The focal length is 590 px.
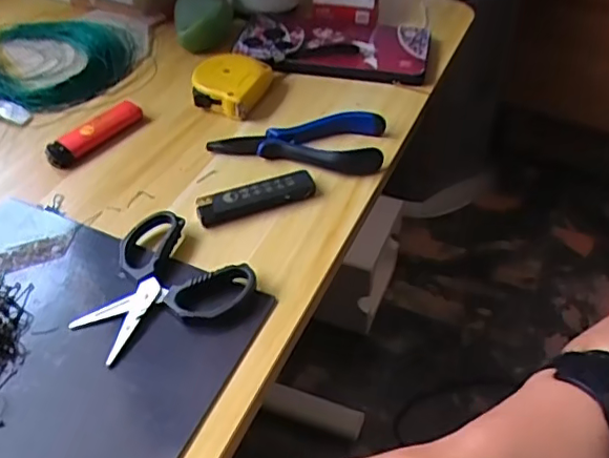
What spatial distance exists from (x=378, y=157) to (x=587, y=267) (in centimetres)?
125.3

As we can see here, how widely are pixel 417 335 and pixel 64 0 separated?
97.3 cm

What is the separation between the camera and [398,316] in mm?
1337

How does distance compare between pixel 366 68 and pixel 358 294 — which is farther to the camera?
pixel 358 294

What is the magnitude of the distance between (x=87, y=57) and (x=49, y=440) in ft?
1.120

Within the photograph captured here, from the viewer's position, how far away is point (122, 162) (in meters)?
0.415

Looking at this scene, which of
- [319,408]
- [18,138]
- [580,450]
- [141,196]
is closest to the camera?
[580,450]

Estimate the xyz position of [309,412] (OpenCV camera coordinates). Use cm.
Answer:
(0.9, 35.6, 113.8)

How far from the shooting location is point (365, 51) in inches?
19.70

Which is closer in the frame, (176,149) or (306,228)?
(306,228)

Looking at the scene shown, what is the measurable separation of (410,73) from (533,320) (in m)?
0.987

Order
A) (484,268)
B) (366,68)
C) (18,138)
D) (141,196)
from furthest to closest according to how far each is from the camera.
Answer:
(484,268)
(366,68)
(18,138)
(141,196)

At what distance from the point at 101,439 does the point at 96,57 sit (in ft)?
1.129

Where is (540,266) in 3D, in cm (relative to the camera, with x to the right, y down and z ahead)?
(59.0, 9.3, 146.9)

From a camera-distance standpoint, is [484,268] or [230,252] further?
[484,268]

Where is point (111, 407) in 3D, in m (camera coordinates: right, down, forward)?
(-0.094, 0.087, 0.287)

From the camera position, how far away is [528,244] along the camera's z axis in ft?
5.025

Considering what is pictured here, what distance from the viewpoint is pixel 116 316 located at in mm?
321

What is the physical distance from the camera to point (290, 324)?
1.058 feet

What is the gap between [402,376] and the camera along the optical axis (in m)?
1.213

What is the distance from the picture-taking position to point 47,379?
11.77 inches

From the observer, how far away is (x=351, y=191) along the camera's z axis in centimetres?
39.3

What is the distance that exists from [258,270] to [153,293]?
0.060 metres
